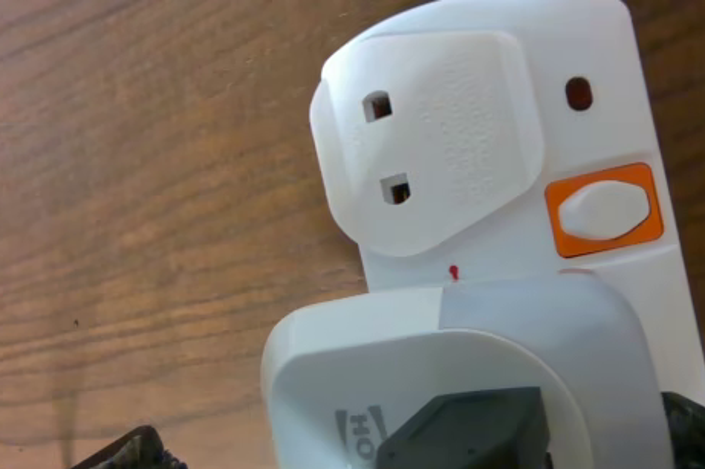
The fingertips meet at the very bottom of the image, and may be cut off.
1. Tell me whether the white adapter near (480, 116) sits left of the fingers.
1) Yes 2) No
2
2. Question for the scene: gripper goes 5.9 centimeters ahead in its facing direction — is the white adapter near (480, 116) still beyond it?
1) No 2) Yes
1
3. wrist view, how much up or down to line the jaws with the white adapter near (480, 116)?
1) 5.8 centimeters down 2) 5.8 centimeters up
2
